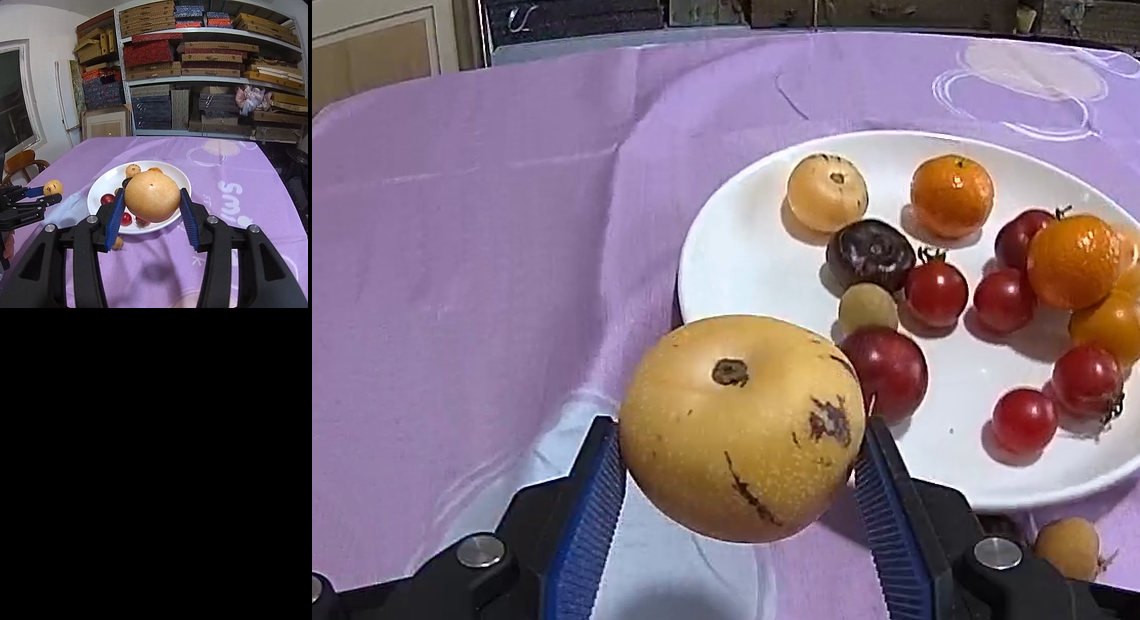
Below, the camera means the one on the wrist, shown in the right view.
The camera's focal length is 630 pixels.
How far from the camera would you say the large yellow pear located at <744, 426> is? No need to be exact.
4 inches

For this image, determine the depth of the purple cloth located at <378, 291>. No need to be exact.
13 inches

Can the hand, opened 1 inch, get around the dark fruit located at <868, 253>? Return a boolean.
false

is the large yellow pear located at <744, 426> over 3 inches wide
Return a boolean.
false

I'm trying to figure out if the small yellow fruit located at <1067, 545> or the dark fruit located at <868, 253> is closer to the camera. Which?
the small yellow fruit

